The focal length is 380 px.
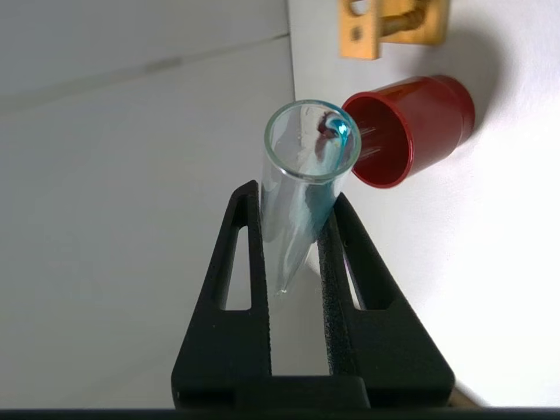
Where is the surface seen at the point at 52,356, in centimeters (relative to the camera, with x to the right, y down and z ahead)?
(-29.6, 19.0, 46.8)

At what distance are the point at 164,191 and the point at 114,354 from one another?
0.257 meters

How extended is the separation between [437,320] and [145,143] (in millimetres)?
406

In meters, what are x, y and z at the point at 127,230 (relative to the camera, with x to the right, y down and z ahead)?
(-0.192, 0.026, 0.462)

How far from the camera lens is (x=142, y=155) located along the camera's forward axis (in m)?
0.434

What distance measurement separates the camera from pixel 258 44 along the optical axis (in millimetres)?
463

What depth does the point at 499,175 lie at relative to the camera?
0.332 m

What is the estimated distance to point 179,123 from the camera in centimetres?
44.6

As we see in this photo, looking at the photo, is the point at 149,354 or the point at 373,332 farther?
the point at 149,354

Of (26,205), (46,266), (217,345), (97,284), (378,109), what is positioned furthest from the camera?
(97,284)

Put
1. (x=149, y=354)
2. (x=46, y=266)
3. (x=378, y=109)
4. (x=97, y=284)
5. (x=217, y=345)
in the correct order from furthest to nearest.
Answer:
(x=149, y=354), (x=97, y=284), (x=46, y=266), (x=378, y=109), (x=217, y=345)

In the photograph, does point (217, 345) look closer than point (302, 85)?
Yes

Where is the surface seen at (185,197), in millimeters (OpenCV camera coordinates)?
(-126, -17, 492)

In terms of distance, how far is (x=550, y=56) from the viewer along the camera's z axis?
26.9 cm

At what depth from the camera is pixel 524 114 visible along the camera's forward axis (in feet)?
0.975

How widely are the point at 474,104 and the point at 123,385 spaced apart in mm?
590

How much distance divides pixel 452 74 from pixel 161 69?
291 millimetres

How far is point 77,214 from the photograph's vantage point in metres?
0.417

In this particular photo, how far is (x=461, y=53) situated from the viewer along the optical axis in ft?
1.040

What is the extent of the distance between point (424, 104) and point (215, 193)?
0.304 meters

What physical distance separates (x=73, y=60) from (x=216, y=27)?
0.159 meters

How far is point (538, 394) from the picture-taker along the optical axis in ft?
1.266
